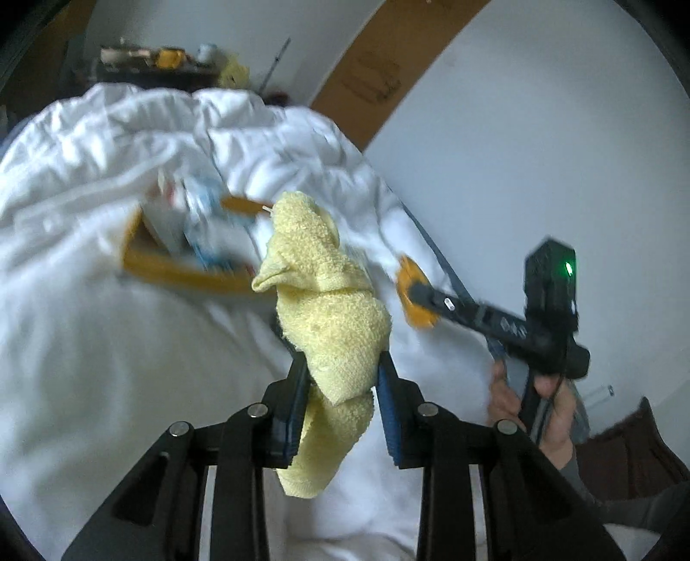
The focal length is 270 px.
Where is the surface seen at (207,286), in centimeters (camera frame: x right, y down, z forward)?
(-12.4, -0.3, 22.0)

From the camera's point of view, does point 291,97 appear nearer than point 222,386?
No

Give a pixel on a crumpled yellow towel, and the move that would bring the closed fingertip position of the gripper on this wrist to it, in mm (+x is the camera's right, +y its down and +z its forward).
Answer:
(328, 302), offset (-6, -29, -13)

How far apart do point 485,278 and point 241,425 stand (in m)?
1.39

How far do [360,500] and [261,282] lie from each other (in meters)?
0.22

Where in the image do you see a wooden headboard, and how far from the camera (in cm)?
[388,73], 149.8 cm

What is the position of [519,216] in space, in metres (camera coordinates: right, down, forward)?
(0.854, -0.355, 1.053)

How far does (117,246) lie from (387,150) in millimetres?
1784

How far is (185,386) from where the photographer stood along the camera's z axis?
0.520ft

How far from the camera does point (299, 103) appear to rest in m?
2.16

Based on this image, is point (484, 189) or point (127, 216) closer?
point (127, 216)

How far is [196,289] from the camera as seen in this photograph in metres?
0.22

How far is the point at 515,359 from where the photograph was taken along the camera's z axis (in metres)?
0.20

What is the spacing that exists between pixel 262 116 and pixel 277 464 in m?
0.79

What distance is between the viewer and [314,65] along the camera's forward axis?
71.23 inches

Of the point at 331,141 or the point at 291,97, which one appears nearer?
the point at 331,141

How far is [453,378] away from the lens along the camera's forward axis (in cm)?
28.6

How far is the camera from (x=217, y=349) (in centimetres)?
21.6

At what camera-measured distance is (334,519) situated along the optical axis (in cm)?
17.7
